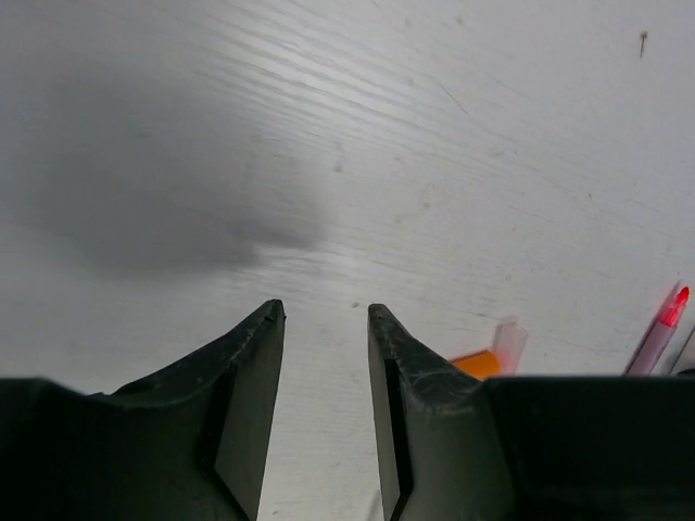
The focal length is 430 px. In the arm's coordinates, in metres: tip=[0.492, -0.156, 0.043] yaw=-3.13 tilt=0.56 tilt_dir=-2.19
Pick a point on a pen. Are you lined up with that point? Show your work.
Pen: pixel (647, 353)
Where the gripper would land: (300, 274)
Error right in the image ≈ 0.226 m
Error up in the image ≈ -0.092 m
Image right, in the arm's axes = (cos(yaw), sin(yaw)) = (cos(-3.13), sin(-3.13)) = (-1.000, -0.012)
Image up, in the arm's axes = (-sin(yaw), cos(yaw)) = (0.012, -1.000)
Move = error right × image right + error up × image up = 0.226 × (-1.000, -0.012) + (-0.092) × (0.012, -1.000) = (-0.227, 0.089) m
New position = tip + move = (0.492, -0.156) + (-0.227, 0.089) = (0.265, -0.067) m
Length of the move = √((-0.227)² + 0.089²) = 0.244 m
Lined up (within 0.02 m)? 0.244 ≥ 0.02, so no
